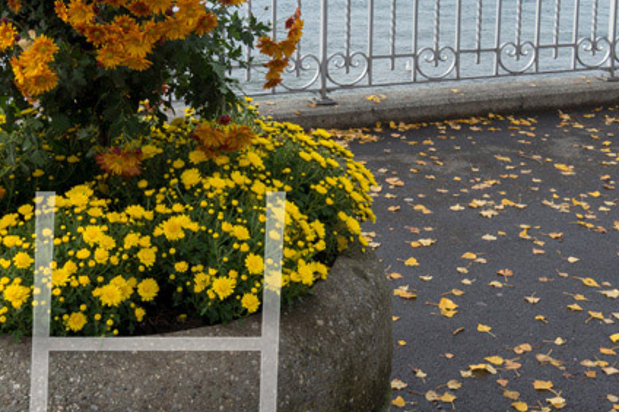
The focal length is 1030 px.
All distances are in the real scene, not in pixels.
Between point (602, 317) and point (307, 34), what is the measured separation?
28.1ft

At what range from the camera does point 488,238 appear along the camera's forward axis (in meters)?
5.93

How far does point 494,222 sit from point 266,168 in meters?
3.02

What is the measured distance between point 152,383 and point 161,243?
495mm

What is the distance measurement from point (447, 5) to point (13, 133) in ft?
105

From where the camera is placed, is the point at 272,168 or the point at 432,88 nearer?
the point at 272,168

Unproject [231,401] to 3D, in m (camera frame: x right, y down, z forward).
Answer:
(-0.19, 0.48, 2.56)

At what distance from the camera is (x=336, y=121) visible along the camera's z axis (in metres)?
8.67

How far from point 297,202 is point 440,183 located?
12.6 feet

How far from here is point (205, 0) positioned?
304 centimetres

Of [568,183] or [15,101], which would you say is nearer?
[15,101]

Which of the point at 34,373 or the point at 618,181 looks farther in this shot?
the point at 618,181

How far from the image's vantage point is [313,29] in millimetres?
15294

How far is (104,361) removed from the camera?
2518 mm

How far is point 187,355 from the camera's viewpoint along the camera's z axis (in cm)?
257

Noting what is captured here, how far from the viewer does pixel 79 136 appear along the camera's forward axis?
122 inches

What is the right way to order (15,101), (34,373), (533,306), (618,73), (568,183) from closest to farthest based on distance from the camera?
(34,373) < (15,101) < (533,306) < (568,183) < (618,73)

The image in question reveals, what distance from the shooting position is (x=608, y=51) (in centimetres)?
1046

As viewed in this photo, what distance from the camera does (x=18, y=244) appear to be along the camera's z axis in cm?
279

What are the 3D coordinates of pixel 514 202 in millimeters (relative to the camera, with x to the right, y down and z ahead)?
(1318, -26, 6667)

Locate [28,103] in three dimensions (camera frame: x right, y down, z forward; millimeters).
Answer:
(-866, -317, 3154)

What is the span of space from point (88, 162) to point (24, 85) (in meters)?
0.56

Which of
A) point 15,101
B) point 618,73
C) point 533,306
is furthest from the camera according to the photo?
point 618,73
